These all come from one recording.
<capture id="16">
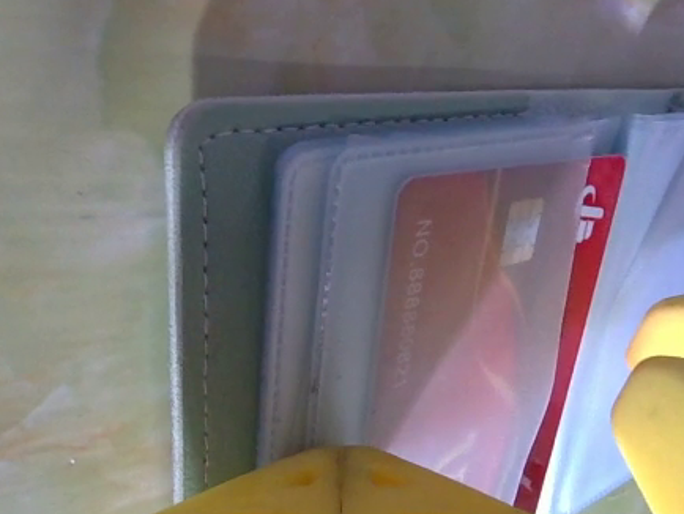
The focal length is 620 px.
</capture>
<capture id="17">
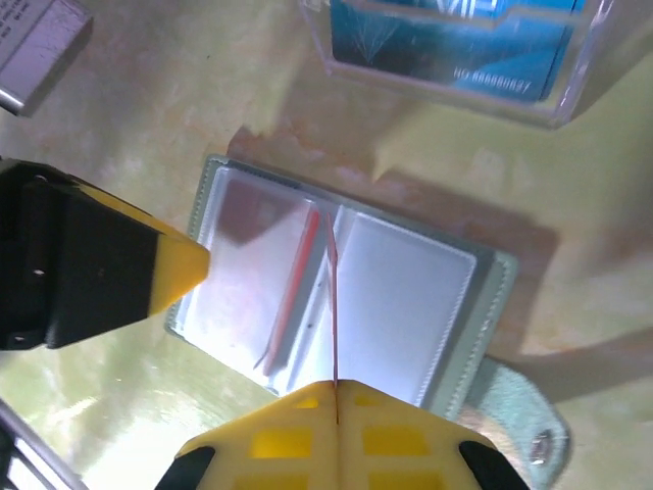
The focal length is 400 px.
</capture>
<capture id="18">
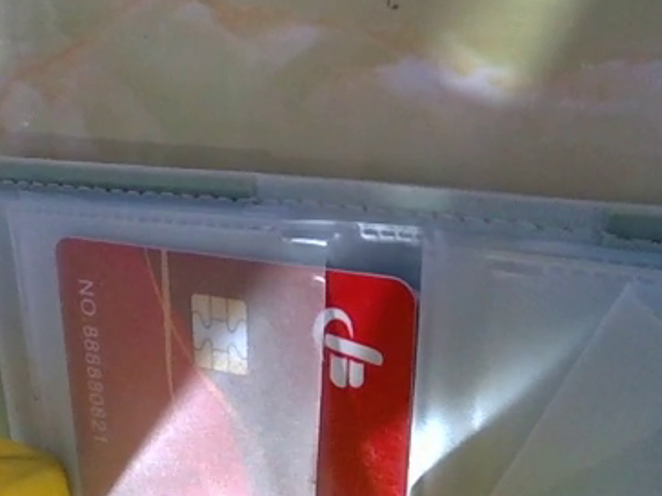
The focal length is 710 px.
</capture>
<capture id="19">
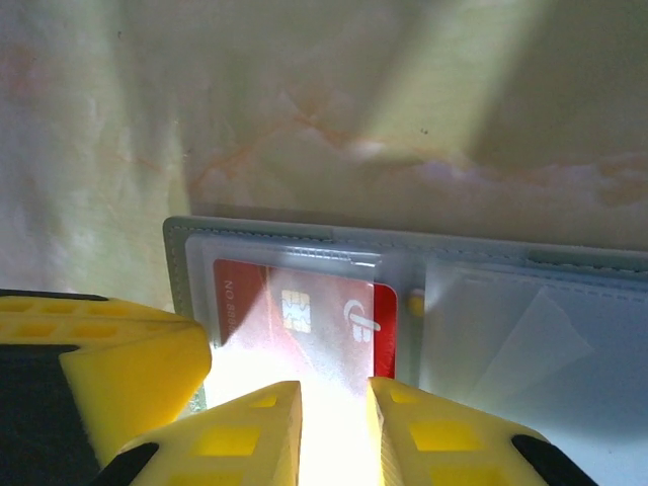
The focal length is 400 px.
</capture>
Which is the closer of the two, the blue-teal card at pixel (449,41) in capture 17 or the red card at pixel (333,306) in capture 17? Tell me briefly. Closer: the blue-teal card
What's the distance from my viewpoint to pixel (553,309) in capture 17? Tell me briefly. I'd estimate 14.7 centimetres.
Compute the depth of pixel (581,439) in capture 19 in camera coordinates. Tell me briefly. Close to 8.2 centimetres.
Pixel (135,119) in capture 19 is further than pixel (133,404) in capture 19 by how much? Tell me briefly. The gap is 3.5 centimetres.
